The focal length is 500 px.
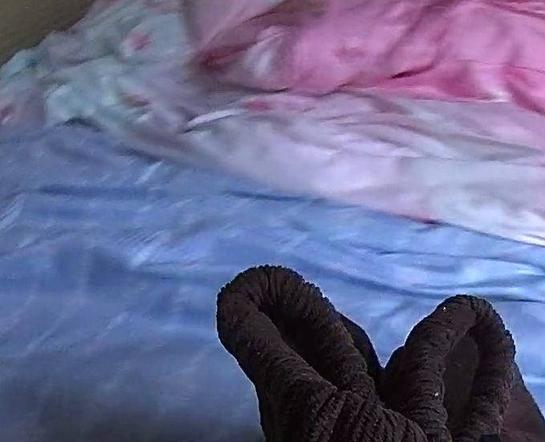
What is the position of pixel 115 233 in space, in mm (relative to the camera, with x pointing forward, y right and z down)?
(452, -148, 7)

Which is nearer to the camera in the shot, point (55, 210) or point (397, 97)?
point (55, 210)

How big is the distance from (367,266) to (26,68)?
86.2 centimetres

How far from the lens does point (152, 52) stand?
0.78 meters

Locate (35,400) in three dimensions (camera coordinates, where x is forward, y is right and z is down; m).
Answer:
(0.352, -0.200, 0.131)

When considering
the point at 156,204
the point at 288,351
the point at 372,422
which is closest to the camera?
the point at 372,422

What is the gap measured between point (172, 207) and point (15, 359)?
8.25 inches

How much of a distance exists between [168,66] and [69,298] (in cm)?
43.0

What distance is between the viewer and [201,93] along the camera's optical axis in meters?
0.67

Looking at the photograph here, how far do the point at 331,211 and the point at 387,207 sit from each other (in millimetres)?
56

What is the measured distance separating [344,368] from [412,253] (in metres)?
0.34

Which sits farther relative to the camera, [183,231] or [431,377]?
[183,231]

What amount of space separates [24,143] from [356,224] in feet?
1.69

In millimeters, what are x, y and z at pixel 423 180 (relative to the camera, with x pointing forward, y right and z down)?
(489, 151, -43)

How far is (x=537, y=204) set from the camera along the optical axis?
45.3cm

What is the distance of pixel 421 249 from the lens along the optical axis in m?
0.45

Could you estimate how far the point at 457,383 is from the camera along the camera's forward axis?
0.13 metres

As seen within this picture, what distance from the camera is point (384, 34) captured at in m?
0.56

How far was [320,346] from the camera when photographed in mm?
131

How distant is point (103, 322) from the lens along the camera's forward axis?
0.41 metres

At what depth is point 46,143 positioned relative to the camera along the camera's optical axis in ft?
2.14

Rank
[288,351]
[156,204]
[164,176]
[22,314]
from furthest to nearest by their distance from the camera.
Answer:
[164,176], [156,204], [22,314], [288,351]
